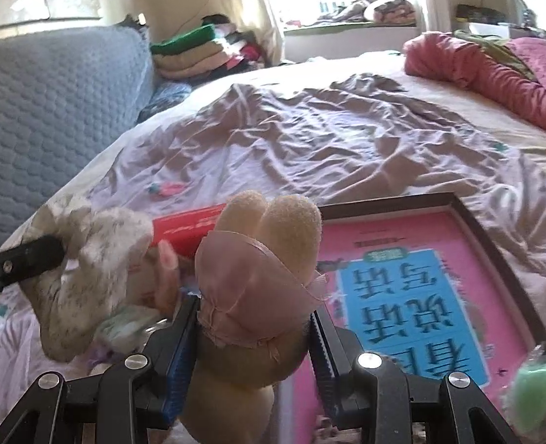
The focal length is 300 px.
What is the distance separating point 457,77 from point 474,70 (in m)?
0.078

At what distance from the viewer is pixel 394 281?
28.1 cm

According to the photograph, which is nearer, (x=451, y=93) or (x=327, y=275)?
(x=327, y=275)

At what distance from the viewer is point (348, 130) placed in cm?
63.1

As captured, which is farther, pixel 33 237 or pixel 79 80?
pixel 79 80

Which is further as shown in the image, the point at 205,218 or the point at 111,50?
the point at 111,50

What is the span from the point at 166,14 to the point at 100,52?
5.395ft

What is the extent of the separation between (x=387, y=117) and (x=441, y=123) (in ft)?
0.457

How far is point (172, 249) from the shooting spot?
0.917 feet

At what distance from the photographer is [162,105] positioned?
1297 mm

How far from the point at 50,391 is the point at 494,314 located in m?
0.315

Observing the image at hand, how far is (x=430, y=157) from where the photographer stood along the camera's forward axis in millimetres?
471

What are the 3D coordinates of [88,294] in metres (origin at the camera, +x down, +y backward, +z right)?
(0.029, -0.105, -0.075)

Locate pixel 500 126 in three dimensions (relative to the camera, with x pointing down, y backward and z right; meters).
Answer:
(-0.235, -0.567, 0.567)

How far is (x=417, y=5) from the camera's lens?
2.206m

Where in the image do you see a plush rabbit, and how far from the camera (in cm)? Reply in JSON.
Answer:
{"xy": [257, 282], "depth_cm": 9.0}

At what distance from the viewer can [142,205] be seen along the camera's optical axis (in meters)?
0.526

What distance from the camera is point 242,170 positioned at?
0.547 m
